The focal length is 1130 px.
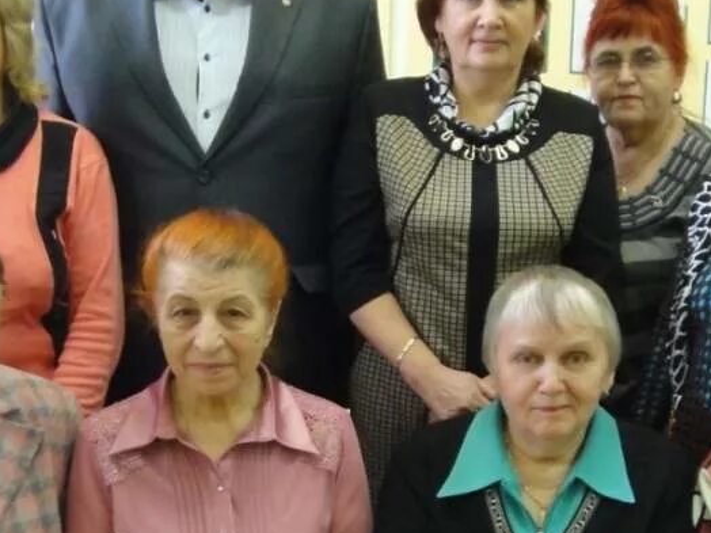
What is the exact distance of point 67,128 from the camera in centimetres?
196

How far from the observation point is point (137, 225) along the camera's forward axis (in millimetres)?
2095

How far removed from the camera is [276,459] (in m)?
1.69

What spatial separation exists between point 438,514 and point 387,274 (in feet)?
1.58

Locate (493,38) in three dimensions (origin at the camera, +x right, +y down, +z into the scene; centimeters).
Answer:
(23, -38, 191)

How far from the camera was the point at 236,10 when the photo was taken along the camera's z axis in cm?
213

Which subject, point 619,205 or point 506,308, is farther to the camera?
point 619,205

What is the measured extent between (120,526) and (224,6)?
0.99m

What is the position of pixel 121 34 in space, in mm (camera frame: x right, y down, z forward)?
(-427, -423, 2099)

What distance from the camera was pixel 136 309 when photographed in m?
2.15

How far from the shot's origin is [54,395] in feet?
5.59

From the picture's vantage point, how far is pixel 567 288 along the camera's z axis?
1.66 meters

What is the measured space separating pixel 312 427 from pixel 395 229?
0.43 metres

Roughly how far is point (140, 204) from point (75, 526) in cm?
65

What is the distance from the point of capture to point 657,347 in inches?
82.0

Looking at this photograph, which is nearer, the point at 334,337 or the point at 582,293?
the point at 582,293

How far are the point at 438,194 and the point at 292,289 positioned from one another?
38cm

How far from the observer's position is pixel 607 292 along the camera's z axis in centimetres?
198

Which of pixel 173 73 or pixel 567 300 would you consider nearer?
pixel 567 300

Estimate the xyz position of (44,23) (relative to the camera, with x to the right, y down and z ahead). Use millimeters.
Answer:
(-603, -469, 2232)

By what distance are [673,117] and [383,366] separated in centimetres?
83
